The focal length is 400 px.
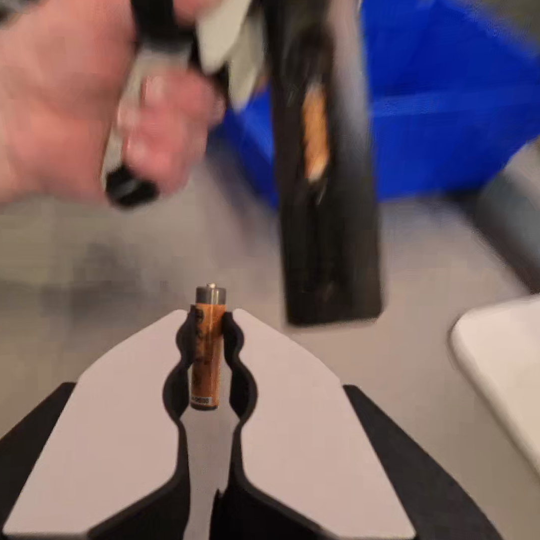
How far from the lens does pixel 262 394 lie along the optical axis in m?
0.089

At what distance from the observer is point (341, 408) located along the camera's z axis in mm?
88

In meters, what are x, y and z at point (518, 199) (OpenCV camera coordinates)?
(0.261, -0.064, 0.506)

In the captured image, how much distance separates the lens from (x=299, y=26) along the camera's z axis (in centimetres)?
20.6

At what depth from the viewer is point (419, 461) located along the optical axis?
7.6 cm

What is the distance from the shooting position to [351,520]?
0.062 meters

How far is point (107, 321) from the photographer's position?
26.2 cm

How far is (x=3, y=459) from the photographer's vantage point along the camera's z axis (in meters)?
0.063

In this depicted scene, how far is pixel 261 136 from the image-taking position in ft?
1.184

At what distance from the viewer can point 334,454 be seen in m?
0.075
